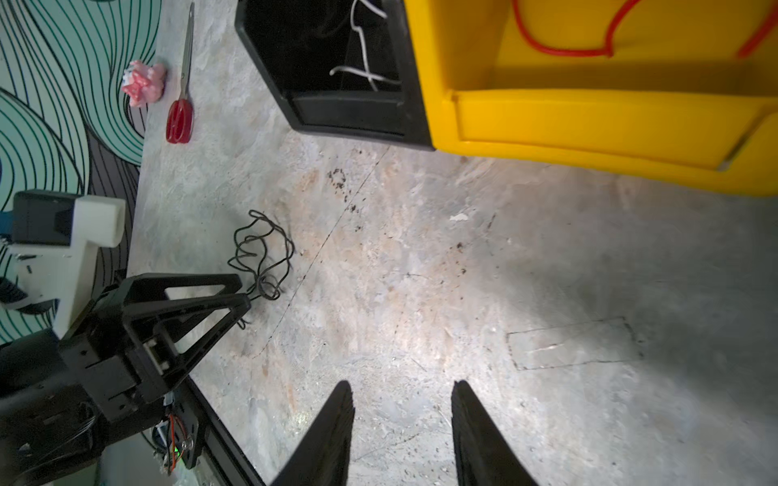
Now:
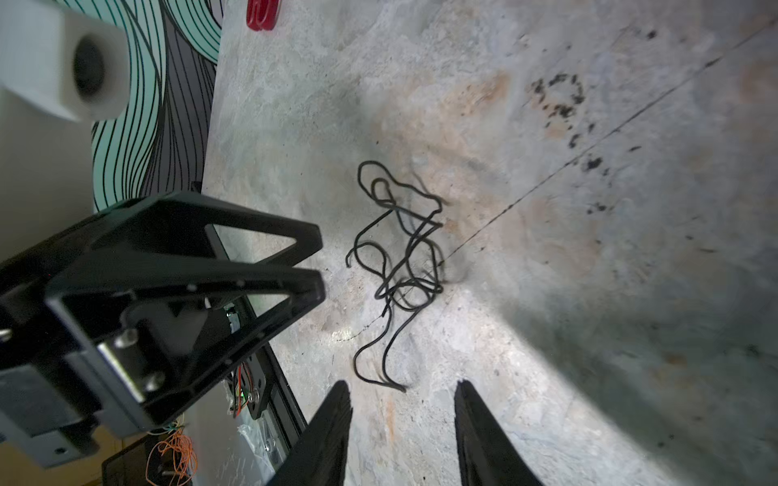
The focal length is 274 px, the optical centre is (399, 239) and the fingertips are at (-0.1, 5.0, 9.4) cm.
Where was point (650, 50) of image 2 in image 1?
[361, 158]
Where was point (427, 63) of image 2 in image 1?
[283, 164]
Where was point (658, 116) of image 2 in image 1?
[368, 185]
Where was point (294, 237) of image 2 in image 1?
[223, 284]
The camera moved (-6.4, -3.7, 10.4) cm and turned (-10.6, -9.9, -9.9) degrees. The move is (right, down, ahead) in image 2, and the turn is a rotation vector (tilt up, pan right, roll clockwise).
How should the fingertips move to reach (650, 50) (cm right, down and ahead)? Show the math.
In image 1: (361, 158)
Lens distortion: small
Corrected for the turn = (361, 158) rotated by (10.6, 9.9, 9.9) degrees = (428, 98)
Shift in x = 428 − 650 = -222 px
Pixels from centre = 428 − 399 = 29 px
Depth = (focal length × move right − pixels from centre × move ahead) ÷ shift = (274 × (-6.4) − 29 × 10.4) ÷ (-222) = (-1753.6 − 301.6) ÷ (-222) = -2055.2 ÷ (-222) = 9.3 cm
Right of the camera ≈ 8.5 cm
Down from the camera ≈ -6.0 cm
Offset = (right, down, depth) − fingertips = (8.5, -6.0, 9.3) − (-0.1, 5.0, 9.4) = (8.6, -11.0, -0.1) cm
Would the fingertips close on that exact spot? no
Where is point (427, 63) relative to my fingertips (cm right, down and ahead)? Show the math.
In image 1: (283, 164)
Lens distortion: small
Corrected for the turn = (283, 164) rotated by (10.6, 9.9, 9.9) degrees = (348, 96)
Shift in x = 348 − 427 = -79 px
Pixels from centre = 348 − 399 = -51 px
Depth = (focal length × move right − pixels from centre × move ahead) ÷ shift = (274 × (-6.4) − (-51) × 10.4) ÷ (-79) = (-1753.6 − (-530.4)) ÷ (-79) = -1223.2 ÷ (-79) = 15.5 cm
Right of the camera ≈ 1.5 cm
Down from the camera ≈ -9.4 cm
Offset = (right, down, depth) − fingertips = (1.5, -9.4, 15.5) − (-0.1, 5.0, 9.4) = (1.6, -14.4, 6.1) cm
Would the fingertips close on that exact spot? no
